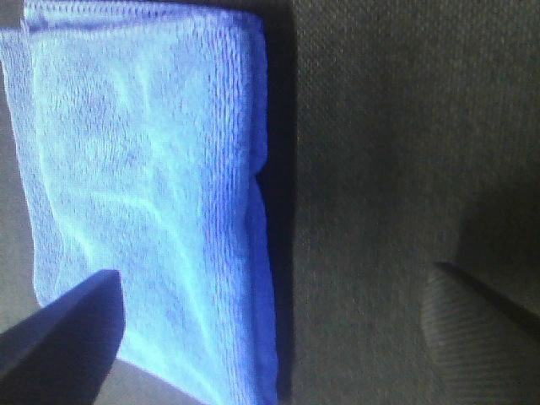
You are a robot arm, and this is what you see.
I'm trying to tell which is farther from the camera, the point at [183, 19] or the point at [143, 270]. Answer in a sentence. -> Of the point at [183, 19] and the point at [143, 270], the camera is farther from the point at [143, 270].
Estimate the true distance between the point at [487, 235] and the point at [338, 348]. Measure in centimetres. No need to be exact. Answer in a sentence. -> A string stretched from the point at [487, 235] to the point at [338, 348] would measure 7 centimeters.
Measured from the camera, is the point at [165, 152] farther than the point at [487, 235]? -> Yes
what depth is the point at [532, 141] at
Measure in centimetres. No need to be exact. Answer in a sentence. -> The estimated depth of the point at [532, 141] from the camera is 12 centimeters.
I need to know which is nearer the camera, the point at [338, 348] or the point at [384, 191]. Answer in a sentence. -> Between the point at [338, 348] and the point at [384, 191], the lens is nearest to the point at [384, 191].
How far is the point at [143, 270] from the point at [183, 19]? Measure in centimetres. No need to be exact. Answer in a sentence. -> The point at [143, 270] and the point at [183, 19] sit about 11 centimeters from each other.
